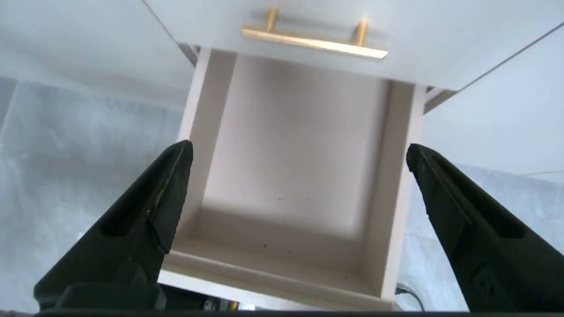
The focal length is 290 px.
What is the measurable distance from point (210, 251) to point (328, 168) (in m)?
0.248

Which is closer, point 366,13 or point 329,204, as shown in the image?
point 366,13

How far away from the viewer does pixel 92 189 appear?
93.6 cm

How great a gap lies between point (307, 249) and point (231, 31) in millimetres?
384

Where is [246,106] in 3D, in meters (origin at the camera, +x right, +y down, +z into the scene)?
(-0.064, -0.093, 0.532)

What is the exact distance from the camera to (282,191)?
0.535m

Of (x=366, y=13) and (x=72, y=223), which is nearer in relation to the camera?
(x=366, y=13)

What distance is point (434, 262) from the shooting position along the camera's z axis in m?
0.847

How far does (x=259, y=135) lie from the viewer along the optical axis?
21.21 inches

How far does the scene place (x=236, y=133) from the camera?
54.0cm

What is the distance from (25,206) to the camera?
3.098 ft

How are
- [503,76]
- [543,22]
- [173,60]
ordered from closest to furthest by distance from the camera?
1. [543,22]
2. [503,76]
3. [173,60]

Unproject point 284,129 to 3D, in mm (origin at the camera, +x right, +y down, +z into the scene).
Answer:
(6, -53, 537)

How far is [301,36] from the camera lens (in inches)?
11.20

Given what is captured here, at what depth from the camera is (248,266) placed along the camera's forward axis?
0.415 m

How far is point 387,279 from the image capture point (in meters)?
0.372

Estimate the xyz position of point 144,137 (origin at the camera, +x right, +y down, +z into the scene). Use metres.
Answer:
(-0.444, -0.064, 0.931)

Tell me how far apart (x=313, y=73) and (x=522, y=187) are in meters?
0.764

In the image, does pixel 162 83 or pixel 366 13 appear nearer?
pixel 366 13

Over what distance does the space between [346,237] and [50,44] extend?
582mm

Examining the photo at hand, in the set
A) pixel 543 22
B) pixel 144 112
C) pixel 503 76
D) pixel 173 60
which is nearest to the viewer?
pixel 543 22

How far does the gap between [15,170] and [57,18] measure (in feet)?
2.918

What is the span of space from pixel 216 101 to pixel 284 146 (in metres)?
0.148
